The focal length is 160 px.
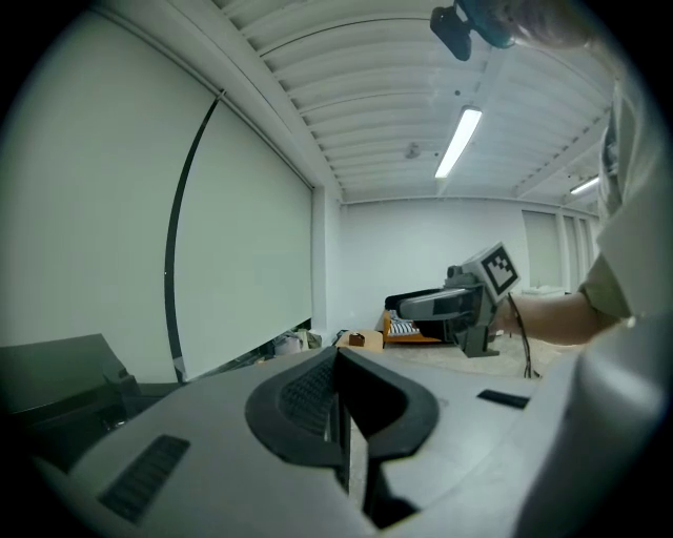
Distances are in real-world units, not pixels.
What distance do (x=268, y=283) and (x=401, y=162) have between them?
8.509ft

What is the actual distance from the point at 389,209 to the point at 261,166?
268.2 cm

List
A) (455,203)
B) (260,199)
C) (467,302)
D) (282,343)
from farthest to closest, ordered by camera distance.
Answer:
(455,203)
(282,343)
(260,199)
(467,302)

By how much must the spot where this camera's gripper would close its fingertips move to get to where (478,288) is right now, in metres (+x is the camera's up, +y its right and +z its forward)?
(0.027, 0.192, 0.068)

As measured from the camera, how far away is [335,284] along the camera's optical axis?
9.186 ft

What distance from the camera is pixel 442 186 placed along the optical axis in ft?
8.01

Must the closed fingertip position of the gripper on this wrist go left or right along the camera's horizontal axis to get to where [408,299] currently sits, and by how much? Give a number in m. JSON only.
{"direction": "right", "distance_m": 0.090}

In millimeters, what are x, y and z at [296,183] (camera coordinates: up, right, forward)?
(1149, -538, 1924)

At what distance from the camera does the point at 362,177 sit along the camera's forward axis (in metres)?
2.65

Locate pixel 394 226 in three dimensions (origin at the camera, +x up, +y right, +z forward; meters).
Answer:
(0.905, 1.223, 3.152)

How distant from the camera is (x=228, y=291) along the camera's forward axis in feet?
3.24

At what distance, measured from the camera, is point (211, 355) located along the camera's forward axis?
790 millimetres

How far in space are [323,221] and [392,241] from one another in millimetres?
1596

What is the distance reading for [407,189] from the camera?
2.92 metres

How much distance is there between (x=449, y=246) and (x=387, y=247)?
132.9 cm

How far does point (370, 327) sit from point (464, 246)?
8.650 feet

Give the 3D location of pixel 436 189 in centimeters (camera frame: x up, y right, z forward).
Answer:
(162.4, 203.6, 270.5)

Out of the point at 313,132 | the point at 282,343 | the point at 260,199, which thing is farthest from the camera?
the point at 313,132

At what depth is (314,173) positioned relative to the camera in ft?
6.66

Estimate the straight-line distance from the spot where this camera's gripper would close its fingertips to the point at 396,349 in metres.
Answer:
2.70

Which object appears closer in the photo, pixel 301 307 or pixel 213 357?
pixel 213 357

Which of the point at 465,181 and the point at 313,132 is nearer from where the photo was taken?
the point at 313,132

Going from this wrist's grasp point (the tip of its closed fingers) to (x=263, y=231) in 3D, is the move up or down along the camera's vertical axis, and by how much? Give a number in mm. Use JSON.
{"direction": "up", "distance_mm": 402}

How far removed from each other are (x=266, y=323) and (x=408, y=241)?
2.95m

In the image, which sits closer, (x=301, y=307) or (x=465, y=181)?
(x=301, y=307)

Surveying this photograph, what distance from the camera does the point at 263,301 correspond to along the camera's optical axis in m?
1.33

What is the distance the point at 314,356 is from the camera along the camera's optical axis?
0.312 feet
